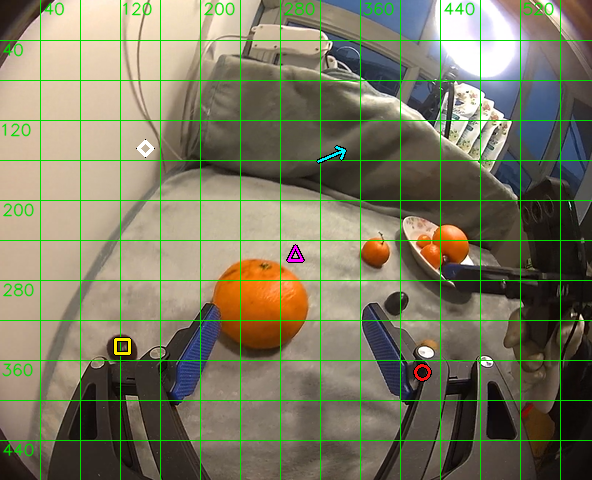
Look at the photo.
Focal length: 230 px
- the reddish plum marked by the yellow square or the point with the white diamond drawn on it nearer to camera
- the reddish plum marked by the yellow square
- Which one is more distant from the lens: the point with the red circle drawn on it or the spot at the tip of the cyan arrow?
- the spot at the tip of the cyan arrow
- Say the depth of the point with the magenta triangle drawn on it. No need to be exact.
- 25 cm
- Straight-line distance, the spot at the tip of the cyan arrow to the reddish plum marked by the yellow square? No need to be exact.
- 37 cm
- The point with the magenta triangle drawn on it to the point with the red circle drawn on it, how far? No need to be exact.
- 20 cm
